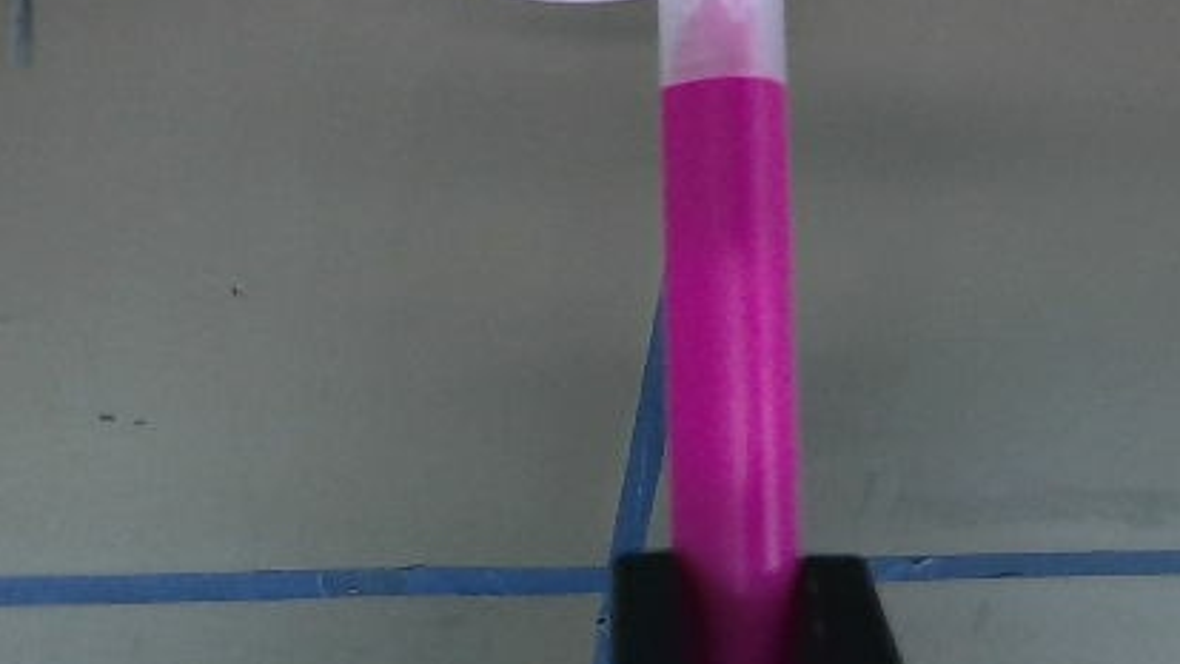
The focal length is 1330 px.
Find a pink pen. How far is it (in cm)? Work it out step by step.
Pixel: (733, 437)
Edges: (666, 320), (792, 314)
Span in pixels = √((792 − 666)² + (320 − 314)²) = 126 px
Physical span ≈ 1.4 cm
Depth = focal length × physical span ÷ span in pixels = 1330 × 1.4 ÷ 126 = 14.8 cm
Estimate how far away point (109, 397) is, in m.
0.32
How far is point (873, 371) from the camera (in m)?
0.37
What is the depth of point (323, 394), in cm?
33.5
